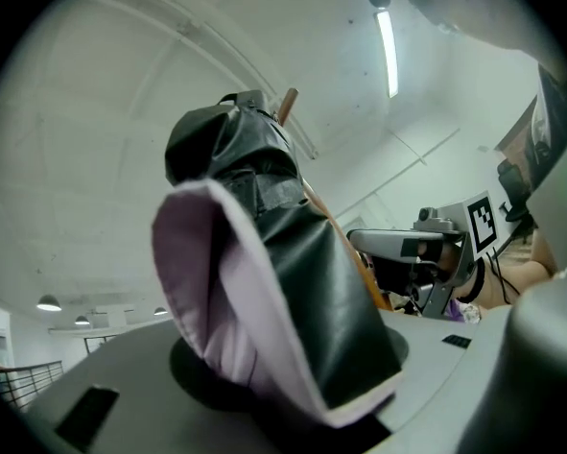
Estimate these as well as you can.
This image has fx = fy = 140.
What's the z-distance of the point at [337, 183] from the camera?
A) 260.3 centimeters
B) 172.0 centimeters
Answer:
A
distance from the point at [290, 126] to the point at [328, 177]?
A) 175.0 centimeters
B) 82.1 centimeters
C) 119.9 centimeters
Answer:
C
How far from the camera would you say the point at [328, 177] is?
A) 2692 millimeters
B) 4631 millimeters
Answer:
A
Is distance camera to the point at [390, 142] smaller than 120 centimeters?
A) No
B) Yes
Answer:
A
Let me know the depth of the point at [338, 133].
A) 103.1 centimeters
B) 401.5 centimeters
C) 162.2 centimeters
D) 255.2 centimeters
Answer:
D
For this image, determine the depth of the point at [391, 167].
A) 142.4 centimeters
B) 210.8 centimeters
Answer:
B
